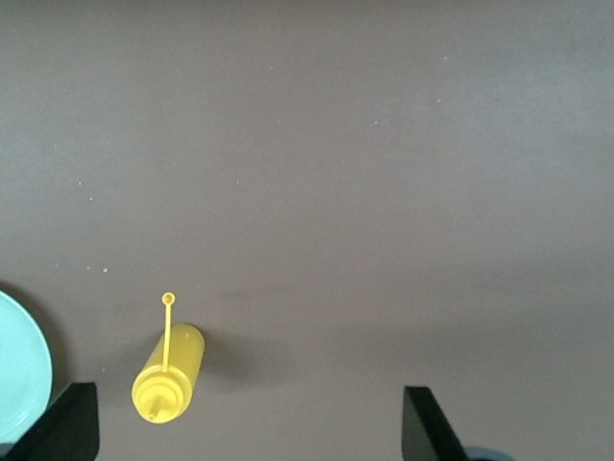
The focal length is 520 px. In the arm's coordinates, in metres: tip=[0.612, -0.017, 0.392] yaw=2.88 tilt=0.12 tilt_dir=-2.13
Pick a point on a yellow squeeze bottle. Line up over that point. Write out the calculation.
Yellow squeeze bottle: pixel (162, 387)
Going straight down, the gripper lands at: (264, 264)
Offset right in the picture ≈ -0.081 m
Offset up in the picture ≈ -0.082 m
Picture right, in the arm's axes = (cos(yaw), sin(yaw)) = (cos(2.88), sin(2.88)) = (-0.966, 0.259)
Picture up, in the arm's axes = (-sin(yaw), cos(yaw)) = (-0.259, -0.966)
Move = offset right · picture right + offset up · picture up = -0.081 · (-0.966, 0.259) + (-0.082) · (-0.259, -0.966) = (0.099, 0.058) m
New position = tip + move = (0.612, -0.017) + (0.099, 0.058) = (0.711, 0.041) m
Length of the move = √(0.099² + 0.058²) = 0.115 m
Lined up before the move (within 0.02 m)? 0.115 ≥ 0.02, so no
